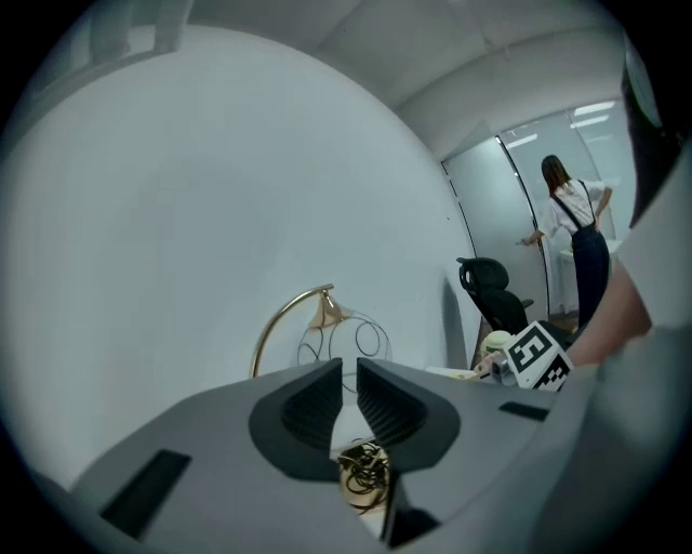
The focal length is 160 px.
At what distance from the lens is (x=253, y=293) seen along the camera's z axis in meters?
0.242

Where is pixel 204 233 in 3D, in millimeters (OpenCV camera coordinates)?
(-221, -68, 202)

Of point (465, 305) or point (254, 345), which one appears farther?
point (465, 305)

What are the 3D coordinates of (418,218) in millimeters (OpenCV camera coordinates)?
(360, -296, 758)

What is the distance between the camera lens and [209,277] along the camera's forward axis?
19.9 centimetres

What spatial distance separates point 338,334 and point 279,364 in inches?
5.18

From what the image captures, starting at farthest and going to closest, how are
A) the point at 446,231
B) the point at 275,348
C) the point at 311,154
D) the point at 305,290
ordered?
the point at 446,231
the point at 311,154
the point at 305,290
the point at 275,348

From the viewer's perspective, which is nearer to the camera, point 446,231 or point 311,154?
point 311,154

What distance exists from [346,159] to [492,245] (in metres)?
2.049

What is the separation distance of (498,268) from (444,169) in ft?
6.649

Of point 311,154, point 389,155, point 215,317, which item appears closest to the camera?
point 215,317

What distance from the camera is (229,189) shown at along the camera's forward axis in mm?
237

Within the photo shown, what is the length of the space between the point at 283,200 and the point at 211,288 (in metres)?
0.218

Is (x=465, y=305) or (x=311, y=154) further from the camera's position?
(x=465, y=305)

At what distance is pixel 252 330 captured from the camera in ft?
0.747

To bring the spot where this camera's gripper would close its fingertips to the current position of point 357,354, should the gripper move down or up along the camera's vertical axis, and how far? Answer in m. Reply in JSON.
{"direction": "down", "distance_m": 0.122}

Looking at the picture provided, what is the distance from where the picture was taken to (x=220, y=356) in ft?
0.609

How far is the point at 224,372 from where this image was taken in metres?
0.183

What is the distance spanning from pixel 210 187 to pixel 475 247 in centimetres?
249.8

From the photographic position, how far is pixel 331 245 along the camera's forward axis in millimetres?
369

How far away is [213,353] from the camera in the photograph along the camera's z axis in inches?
7.12

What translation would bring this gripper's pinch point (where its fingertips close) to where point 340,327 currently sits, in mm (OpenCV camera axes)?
(-23, 53, 225)

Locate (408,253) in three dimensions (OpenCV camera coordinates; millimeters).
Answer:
(233, -89, 602)

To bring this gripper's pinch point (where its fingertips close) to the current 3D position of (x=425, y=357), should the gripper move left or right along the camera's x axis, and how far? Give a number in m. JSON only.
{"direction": "right", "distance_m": 0.293}

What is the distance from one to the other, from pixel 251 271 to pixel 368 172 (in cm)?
53.6

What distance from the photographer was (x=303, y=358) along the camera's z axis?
0.878 feet

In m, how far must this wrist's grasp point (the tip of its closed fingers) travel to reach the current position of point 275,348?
0.196
